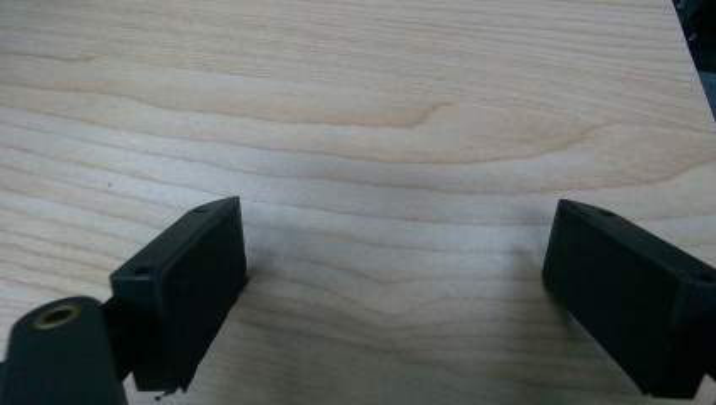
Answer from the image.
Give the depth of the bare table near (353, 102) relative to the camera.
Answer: Maybe 12.8 centimeters.
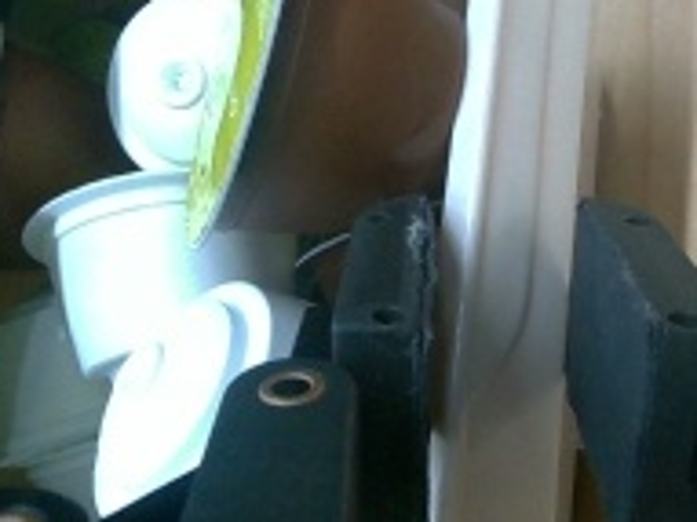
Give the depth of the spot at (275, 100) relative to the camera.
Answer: Maybe 8.6 centimeters.
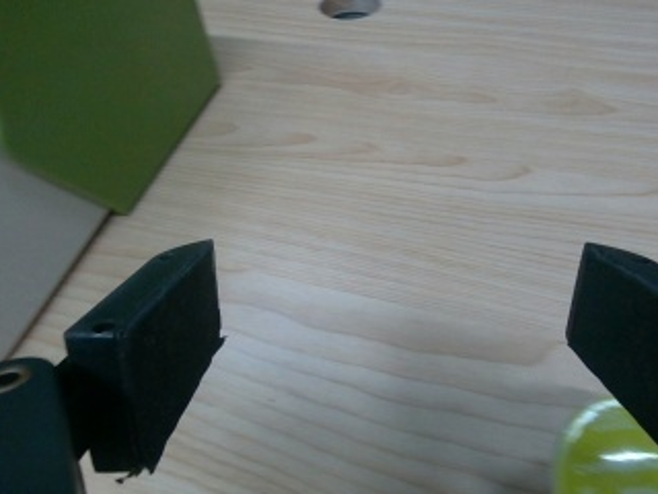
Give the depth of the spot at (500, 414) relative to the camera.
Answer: Maybe 15.4 centimeters.
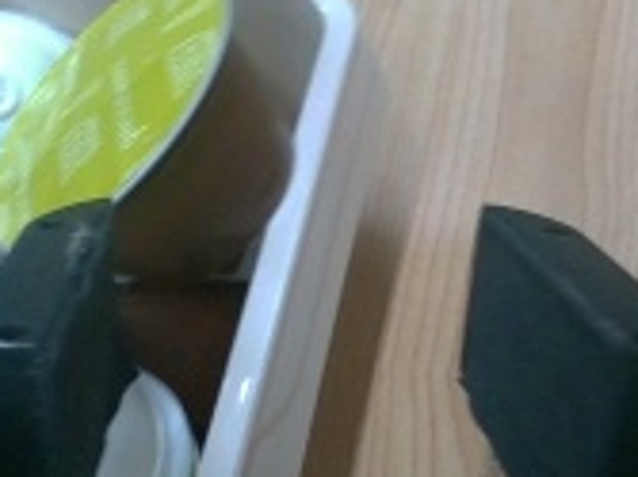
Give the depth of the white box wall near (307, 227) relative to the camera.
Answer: Maybe 13.4 centimeters.
